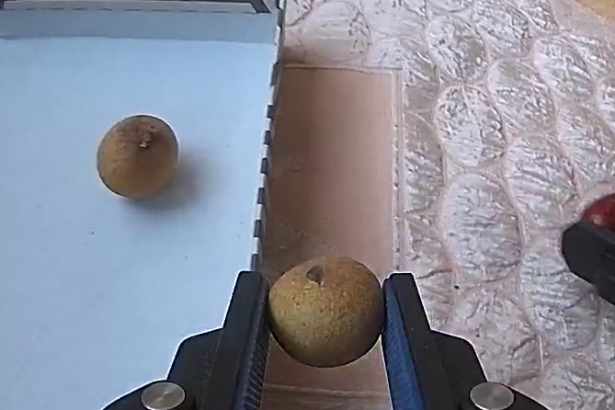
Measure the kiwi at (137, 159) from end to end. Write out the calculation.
Real size ≈ 2.7 cm
Endpoints: (137, 115), (137, 199)
Size in pixels = 199 - 115 = 84 px
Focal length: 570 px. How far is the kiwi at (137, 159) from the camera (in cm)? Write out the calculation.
Depth = focal length × real size / size in pixels = 570 × 2.7 / 84 = 18.3 cm
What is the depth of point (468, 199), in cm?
19.9
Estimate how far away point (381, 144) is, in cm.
21.2
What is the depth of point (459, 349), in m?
0.09
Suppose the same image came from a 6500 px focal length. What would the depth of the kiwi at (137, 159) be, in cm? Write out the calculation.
Depth = focal length × real size / size in pixels = 6500 × 2.7 / 84 = 208.9 cm
